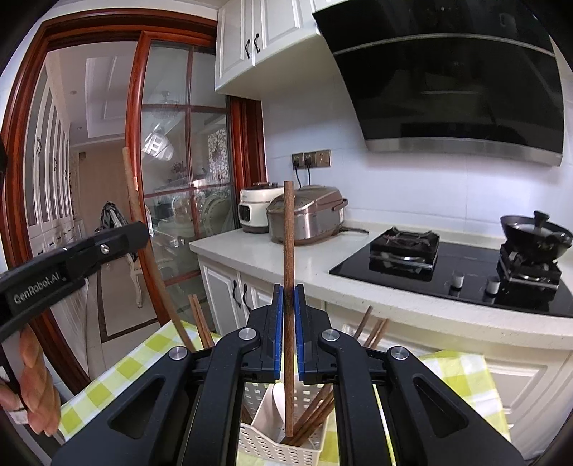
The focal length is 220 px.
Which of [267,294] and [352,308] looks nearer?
[352,308]

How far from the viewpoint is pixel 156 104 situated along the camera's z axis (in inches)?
35.52

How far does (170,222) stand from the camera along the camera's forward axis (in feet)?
3.65

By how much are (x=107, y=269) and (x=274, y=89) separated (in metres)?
3.97

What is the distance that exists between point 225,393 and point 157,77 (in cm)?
144.4

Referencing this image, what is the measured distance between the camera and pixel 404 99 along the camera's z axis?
23.33 inches

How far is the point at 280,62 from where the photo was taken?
30.48 inches

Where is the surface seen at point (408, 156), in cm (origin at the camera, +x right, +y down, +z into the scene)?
(52.1, -35.0, 81.5)

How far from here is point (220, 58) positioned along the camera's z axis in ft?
3.03

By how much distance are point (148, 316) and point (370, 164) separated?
2213 millimetres

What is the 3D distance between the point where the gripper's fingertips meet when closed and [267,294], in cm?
63.0

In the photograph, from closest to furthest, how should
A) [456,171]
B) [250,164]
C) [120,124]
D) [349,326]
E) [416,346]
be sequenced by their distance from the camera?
1. [416,346]
2. [349,326]
3. [456,171]
4. [250,164]
5. [120,124]

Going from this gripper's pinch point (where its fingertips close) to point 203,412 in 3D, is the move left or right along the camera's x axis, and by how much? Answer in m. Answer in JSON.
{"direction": "left", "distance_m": 0.024}

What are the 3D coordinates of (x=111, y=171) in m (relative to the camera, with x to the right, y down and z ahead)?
(-3.919, -1.460, 3.586)

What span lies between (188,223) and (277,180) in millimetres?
605

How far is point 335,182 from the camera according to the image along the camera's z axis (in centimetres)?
109.8

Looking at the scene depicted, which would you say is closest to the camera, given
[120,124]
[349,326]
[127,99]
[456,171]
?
[349,326]

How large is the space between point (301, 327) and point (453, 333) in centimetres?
43.1

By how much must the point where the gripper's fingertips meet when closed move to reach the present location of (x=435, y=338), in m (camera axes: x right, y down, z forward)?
(0.318, 0.183, 0.235)

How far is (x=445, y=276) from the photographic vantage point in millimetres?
474

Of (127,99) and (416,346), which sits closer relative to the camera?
(416,346)

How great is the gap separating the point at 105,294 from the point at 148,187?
228.2cm

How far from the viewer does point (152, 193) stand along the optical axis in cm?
100.2

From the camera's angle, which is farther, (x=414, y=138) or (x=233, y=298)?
(x=233, y=298)

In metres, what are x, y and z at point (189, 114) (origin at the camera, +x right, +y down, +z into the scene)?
(-0.584, -0.728, 1.077)

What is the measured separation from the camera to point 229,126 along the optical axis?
50.96 inches

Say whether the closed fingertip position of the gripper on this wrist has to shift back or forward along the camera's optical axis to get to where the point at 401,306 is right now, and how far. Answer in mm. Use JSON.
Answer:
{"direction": "forward", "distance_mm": 273}
